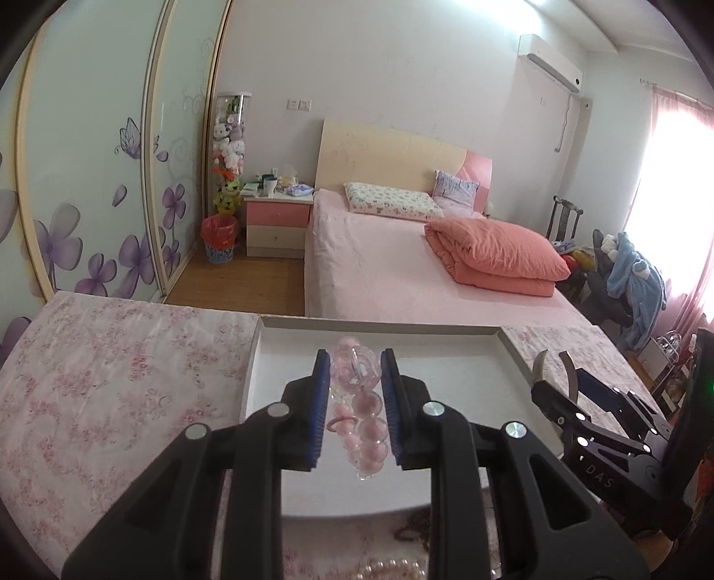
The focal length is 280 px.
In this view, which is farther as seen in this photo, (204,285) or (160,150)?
(204,285)

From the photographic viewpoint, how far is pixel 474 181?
82.19 inches

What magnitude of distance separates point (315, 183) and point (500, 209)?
5.940 ft

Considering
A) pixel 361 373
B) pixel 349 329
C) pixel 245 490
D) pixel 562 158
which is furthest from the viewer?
pixel 562 158

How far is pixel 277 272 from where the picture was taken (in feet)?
5.879

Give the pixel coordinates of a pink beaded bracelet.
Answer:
[361, 401]

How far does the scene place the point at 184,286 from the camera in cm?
147.8

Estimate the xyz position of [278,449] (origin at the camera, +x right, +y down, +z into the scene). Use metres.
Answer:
(-0.021, 0.043, 0.063)

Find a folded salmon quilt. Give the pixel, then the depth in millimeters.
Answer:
[496,254], 1091 millimeters

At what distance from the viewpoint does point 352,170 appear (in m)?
1.929

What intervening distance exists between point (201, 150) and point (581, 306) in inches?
126.15

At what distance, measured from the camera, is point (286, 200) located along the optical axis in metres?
1.713

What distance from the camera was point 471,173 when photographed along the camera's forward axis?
2.055 m

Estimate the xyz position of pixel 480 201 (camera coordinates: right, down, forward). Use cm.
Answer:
(110.4, -79.2, 216.5)

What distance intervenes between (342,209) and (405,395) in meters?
1.702

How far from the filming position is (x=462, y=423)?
6.7 cm

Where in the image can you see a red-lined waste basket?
(219, 238)

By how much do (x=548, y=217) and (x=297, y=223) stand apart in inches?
108.63

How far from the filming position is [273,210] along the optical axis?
1.735m

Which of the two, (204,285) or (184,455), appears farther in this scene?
(204,285)
